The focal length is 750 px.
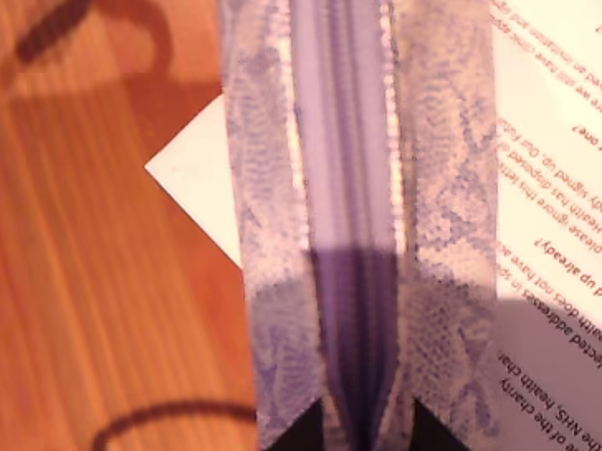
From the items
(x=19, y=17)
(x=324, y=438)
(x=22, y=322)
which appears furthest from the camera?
(x=19, y=17)

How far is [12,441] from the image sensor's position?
204mm

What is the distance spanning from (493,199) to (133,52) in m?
0.118

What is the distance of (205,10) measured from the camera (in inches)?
9.18

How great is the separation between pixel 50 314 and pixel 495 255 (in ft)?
0.403

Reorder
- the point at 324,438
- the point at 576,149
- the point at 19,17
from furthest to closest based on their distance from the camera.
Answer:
1. the point at 19,17
2. the point at 576,149
3. the point at 324,438

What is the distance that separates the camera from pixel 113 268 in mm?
213

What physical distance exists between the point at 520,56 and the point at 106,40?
0.124 metres

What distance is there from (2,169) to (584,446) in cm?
18.0

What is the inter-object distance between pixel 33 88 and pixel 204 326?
0.096 meters

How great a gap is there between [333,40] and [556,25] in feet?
0.357

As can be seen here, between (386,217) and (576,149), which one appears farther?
(576,149)

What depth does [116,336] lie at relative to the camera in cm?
20.6

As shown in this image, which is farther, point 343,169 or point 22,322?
point 22,322

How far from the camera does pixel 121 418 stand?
7.82 inches

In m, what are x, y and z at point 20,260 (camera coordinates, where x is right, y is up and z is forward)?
(-0.080, -0.010, 0.221)

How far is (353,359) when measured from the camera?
0.337 ft

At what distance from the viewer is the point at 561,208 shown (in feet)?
0.618

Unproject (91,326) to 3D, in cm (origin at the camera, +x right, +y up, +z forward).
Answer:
(-5.7, -2.8, 20.9)

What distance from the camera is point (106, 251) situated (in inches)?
8.48

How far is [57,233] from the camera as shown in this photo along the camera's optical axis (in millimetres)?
221

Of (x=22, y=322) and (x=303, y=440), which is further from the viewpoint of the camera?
(x=22, y=322)

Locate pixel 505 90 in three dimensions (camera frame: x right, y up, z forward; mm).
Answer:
(55, 37, 202)
